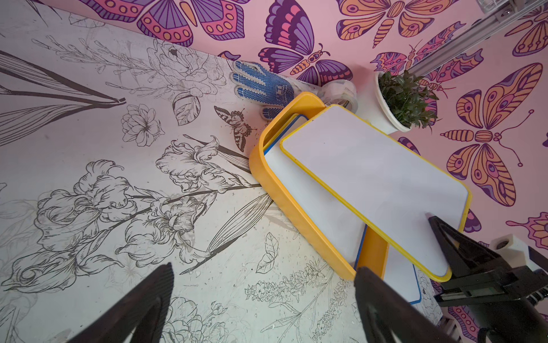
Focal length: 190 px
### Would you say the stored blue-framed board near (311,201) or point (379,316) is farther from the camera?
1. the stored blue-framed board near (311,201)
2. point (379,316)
1

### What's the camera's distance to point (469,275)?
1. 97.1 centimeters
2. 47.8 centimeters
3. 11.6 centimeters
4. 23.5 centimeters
4

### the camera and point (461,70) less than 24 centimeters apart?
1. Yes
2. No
2

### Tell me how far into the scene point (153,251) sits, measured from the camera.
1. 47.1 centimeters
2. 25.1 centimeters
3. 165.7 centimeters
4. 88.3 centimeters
2

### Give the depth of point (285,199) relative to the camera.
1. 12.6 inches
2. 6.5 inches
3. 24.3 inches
1

